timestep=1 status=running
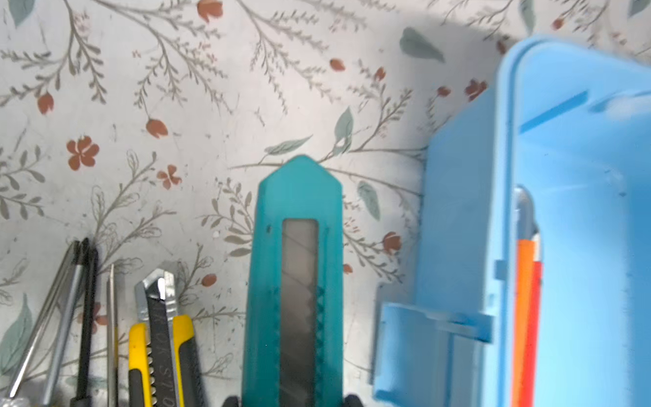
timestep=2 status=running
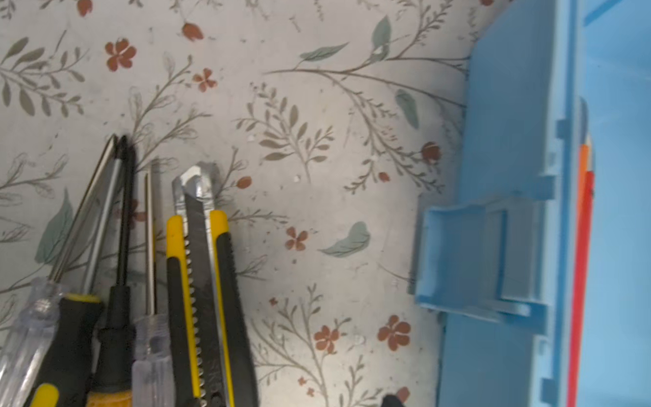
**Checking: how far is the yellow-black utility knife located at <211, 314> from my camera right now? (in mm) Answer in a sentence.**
The yellow-black utility knife located at <211, 314> sits about 145 mm away.

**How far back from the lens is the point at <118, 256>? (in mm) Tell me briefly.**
About 147 mm from the camera.

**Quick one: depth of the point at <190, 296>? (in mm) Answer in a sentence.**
It's roughly 143 mm from the lens.

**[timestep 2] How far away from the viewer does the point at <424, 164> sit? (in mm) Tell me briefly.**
Roughly 192 mm from the viewpoint.

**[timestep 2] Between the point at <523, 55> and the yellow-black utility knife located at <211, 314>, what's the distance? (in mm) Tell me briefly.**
~170 mm

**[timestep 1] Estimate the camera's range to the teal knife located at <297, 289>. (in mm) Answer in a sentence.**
The camera is 84 mm from the teal knife located at <297, 289>.

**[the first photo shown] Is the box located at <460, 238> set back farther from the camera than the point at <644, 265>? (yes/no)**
no

